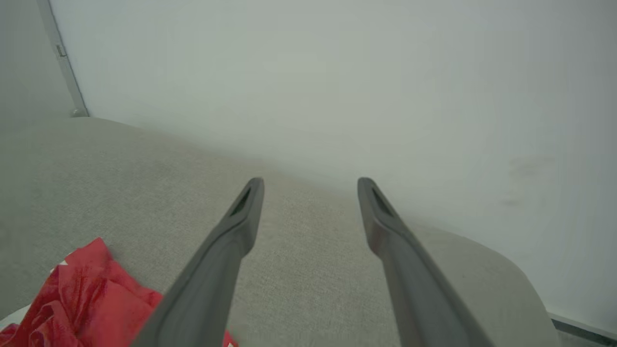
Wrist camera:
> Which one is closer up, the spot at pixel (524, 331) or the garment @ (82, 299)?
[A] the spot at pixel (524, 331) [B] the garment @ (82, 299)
B
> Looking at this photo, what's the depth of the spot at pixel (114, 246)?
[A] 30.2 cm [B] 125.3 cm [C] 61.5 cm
A
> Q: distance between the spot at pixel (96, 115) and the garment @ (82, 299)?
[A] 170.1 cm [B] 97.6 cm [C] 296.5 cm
B
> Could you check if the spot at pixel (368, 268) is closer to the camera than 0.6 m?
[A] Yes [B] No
A
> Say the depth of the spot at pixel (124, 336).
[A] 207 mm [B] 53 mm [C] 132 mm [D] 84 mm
A
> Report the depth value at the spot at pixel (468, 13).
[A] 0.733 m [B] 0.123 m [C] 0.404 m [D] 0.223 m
C
